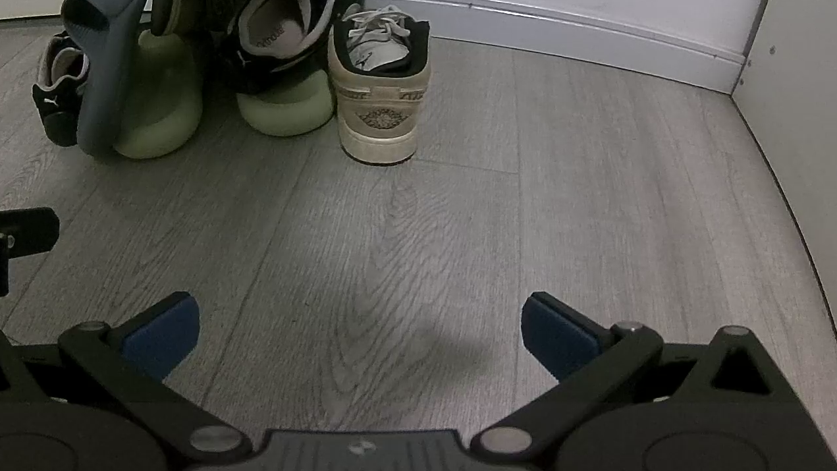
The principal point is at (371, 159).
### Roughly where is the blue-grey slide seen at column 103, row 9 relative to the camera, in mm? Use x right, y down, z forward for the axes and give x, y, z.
(-247, -162, 401)

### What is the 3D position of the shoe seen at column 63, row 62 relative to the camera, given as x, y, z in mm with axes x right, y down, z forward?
(-340, -133, 472)

